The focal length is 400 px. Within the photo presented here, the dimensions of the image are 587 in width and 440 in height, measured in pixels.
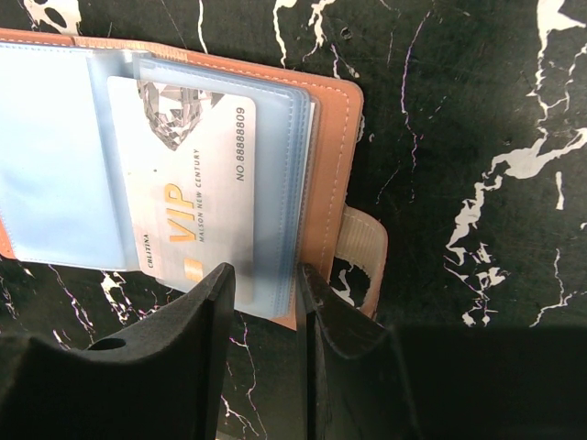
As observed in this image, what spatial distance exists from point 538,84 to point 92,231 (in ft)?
0.531

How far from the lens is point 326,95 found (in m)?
0.116

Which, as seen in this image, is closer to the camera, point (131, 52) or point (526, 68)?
point (526, 68)

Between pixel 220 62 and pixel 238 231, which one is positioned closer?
pixel 220 62

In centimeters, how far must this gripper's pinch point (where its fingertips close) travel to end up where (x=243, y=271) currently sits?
1.2

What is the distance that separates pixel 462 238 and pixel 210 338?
8.3 cm

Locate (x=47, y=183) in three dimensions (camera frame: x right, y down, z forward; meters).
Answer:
(-0.095, -0.014, 0.150)

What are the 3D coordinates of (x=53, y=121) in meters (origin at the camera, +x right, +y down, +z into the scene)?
(-0.084, -0.034, 0.136)

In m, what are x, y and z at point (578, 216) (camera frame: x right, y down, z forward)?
(0.078, -0.001, 0.110)

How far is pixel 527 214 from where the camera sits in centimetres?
11.5

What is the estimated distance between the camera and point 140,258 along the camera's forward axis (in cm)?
16.9

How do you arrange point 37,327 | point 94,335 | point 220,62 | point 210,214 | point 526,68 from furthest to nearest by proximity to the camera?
point 37,327 > point 94,335 > point 210,214 > point 220,62 > point 526,68

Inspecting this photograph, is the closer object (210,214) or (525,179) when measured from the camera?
(525,179)

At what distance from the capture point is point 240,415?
232 millimetres

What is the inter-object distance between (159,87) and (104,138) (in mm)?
32

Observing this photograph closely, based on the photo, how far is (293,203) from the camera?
0.135m

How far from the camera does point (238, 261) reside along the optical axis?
155 mm

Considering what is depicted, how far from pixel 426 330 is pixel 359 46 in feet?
0.311

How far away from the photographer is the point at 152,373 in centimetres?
6.1

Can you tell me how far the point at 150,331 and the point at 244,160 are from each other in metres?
0.067

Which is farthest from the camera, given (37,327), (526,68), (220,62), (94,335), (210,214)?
(37,327)

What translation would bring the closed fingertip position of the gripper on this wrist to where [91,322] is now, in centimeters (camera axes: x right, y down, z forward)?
(-11.7, 4.6, 9.9)

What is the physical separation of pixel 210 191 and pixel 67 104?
5.6 centimetres

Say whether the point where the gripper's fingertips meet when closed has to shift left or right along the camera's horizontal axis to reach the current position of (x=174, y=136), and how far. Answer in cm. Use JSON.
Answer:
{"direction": "left", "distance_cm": 2.8}

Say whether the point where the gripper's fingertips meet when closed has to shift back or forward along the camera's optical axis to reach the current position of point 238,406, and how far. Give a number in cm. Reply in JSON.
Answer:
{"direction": "forward", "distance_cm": 7.9}

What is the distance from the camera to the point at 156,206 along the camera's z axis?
0.494 feet

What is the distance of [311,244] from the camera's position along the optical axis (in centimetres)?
14.4
